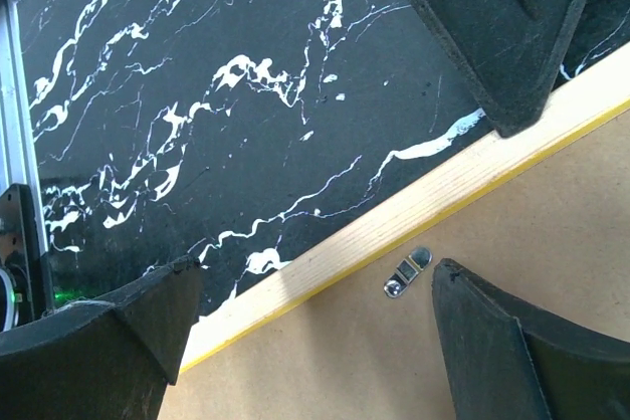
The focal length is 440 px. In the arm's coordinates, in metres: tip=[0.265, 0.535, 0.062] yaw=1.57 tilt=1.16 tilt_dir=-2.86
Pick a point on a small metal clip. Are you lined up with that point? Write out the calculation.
Small metal clip: pixel (413, 265)
Going straight down, the gripper lands at: (354, 272)
Gap right in the picture ≈ 0.025 m
Gap up in the picture ≈ 0.001 m
Picture right, in the arm's axes = (cos(yaw), sin(yaw)) = (cos(1.57), sin(1.57)) = (0.001, 1.000)
Picture up, in the arm's axes = (-sin(yaw), cos(yaw)) = (-1.000, 0.001)
Move = gap right × picture right + gap up × picture up = 0.025 × (0.001, 1.000) + 0.001 × (-1.000, 0.001) = (-0.001, 0.025) m
Goal = tip + move = (0.265, 0.535) + (-0.001, 0.025) = (0.264, 0.560) m
Distance to move = √((-0.001)² + 0.025²) = 0.025 m
Lined up (within 0.02 m)? 0.025 ≥ 0.02, so no
